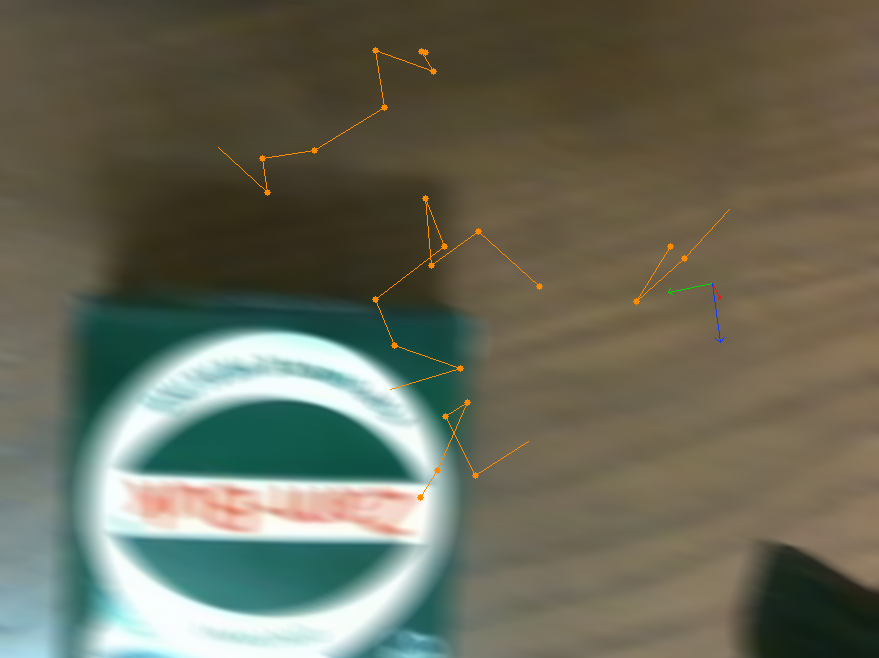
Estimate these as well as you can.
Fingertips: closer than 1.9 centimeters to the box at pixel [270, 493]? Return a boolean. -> False
